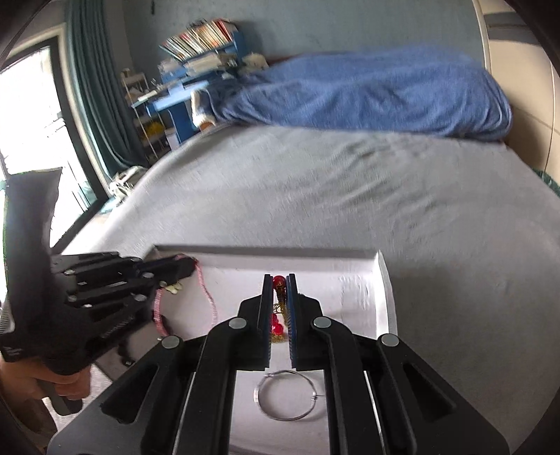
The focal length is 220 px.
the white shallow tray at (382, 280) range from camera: 0.173 m
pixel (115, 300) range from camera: 0.099 m
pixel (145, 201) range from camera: 0.465 m
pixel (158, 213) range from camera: 0.415 m
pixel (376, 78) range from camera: 0.634 m
